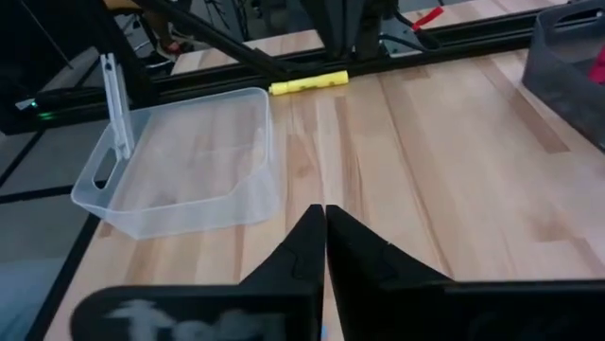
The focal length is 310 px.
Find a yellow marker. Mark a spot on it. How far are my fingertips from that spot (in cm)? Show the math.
Where the fingertips would meet: at (330, 220), depth ≈ 10.9 cm
Yellow marker: at (337, 79), depth ≈ 46.3 cm
Ahead = object depth − fingertip depth = 46.3 − 10.9 = 35.4 cm
Right of the fingertips ≈ 4.5 cm
Down from the fingertips ≈ -15.2 cm
Straight-line distance = √(ahead² + right² + down²) = √(35.4² + 4.5² + (-15.2)²) = 38.8 cm
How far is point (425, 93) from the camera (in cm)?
42.2
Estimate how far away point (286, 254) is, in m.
0.07
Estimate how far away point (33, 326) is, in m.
0.29
